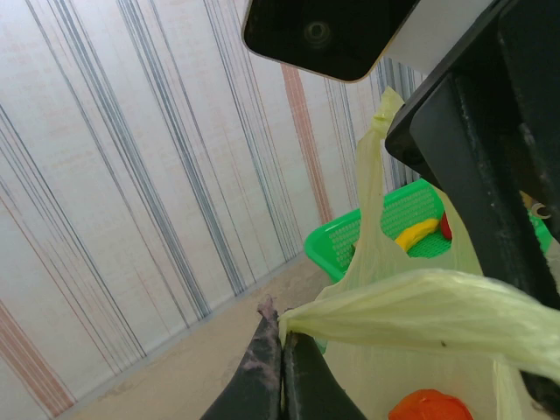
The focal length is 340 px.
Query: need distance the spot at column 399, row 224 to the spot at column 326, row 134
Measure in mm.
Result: Estimated: 259 mm.
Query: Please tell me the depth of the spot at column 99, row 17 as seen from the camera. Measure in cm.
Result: The depth is 49.1 cm.
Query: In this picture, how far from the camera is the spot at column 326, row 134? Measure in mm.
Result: Looks like 776 mm.
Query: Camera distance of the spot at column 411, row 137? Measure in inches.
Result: Approximately 4.5 in.
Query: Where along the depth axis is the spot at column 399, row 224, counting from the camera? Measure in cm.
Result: 67.2 cm or so.
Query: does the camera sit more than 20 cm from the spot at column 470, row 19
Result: No.
